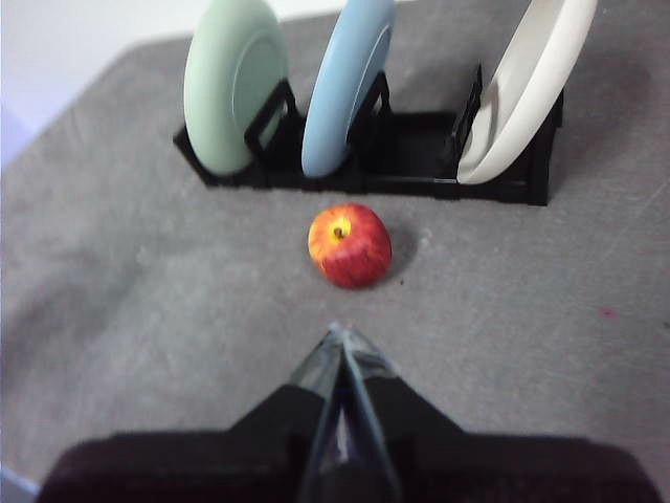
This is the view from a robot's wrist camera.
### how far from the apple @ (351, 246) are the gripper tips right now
approximately 0.254 metres

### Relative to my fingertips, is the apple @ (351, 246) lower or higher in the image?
higher

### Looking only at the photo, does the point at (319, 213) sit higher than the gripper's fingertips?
yes

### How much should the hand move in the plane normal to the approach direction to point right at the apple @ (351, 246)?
0.007 metres to the right, 0.065 metres down

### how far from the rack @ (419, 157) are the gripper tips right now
approximately 0.399 metres

